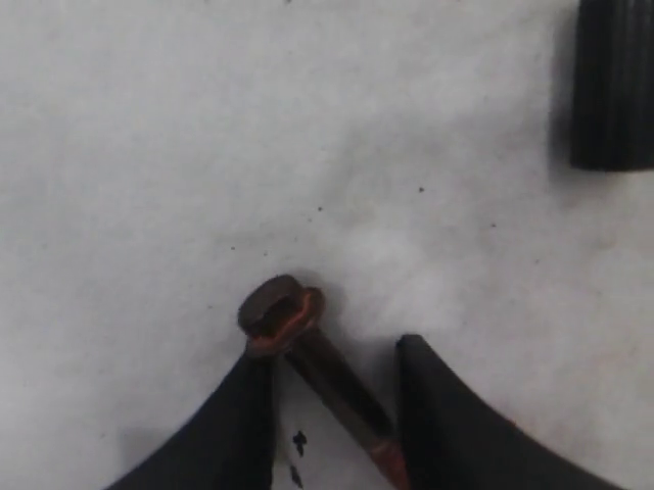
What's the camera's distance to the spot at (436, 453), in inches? 2.8 inches
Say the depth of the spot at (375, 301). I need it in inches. 4.9 inches
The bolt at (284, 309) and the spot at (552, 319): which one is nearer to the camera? The bolt at (284, 309)
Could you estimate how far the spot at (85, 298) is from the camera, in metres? 0.119 metres
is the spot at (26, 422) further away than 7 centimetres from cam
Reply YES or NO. YES
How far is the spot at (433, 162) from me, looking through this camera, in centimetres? 11.4 centimetres
